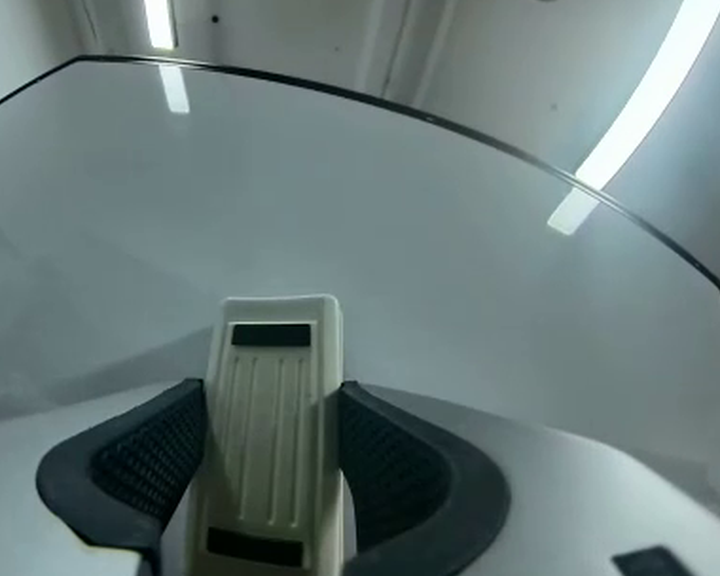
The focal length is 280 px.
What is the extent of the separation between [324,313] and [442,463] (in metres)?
0.062

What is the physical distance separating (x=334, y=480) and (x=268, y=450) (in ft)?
0.079

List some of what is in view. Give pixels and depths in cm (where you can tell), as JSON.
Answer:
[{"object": "eraser", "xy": [270, 451], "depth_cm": 8.9}, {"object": "whiteboard", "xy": [302, 228]}]

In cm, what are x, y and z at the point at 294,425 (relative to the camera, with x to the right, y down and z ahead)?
(-2.0, 4.7, 9.3)

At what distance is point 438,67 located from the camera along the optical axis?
136.6 centimetres

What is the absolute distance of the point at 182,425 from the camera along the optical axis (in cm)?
7.5

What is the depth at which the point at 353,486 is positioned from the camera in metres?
0.089

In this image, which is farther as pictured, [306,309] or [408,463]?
[306,309]

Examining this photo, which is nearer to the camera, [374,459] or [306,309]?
[374,459]

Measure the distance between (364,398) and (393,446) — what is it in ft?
0.062

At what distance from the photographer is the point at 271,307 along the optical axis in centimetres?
10.5

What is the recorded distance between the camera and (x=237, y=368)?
9.6 cm

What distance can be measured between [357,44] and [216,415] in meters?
1.902

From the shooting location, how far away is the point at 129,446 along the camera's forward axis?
0.052 metres

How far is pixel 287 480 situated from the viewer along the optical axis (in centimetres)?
8.7

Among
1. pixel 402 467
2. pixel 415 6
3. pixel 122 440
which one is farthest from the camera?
pixel 415 6

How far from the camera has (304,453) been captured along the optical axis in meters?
0.091

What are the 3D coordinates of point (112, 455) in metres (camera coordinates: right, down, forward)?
(-0.052, 0.042, 0.047)
